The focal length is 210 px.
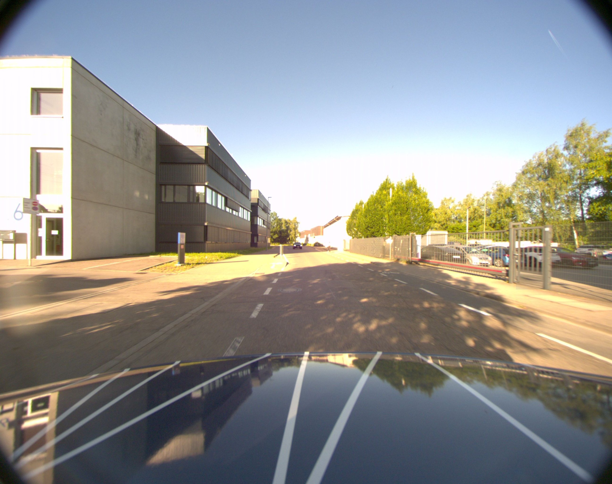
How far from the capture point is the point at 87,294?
678 cm

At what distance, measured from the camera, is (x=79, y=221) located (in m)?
12.6

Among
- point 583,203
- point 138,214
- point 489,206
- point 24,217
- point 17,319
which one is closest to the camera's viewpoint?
point 17,319

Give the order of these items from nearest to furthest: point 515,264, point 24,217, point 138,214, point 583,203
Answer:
point 515,264, point 24,217, point 138,214, point 583,203

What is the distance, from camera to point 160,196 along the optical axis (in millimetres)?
19035

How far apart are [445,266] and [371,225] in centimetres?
1082

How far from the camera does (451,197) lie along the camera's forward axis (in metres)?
58.2

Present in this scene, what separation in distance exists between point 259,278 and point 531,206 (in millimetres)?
51325

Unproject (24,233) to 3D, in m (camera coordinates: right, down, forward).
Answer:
(-15.82, -0.59, 12.05)

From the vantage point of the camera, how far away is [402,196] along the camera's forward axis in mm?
17250

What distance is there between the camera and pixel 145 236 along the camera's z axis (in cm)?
1786

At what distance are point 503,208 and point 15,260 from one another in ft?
203

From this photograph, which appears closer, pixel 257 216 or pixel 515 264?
pixel 515 264

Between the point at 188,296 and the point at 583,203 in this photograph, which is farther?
the point at 583,203

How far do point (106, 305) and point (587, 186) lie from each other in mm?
54718

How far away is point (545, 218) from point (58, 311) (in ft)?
181

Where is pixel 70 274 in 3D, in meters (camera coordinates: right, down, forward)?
(-10.65, 1.36, 9.66)

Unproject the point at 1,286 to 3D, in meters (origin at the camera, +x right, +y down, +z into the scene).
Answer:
(-10.32, 1.42, 7.26)

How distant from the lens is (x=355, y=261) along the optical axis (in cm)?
1915

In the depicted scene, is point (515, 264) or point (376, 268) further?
point (376, 268)

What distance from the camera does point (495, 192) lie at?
148ft

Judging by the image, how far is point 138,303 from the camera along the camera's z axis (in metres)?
6.19

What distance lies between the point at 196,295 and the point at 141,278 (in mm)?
4441
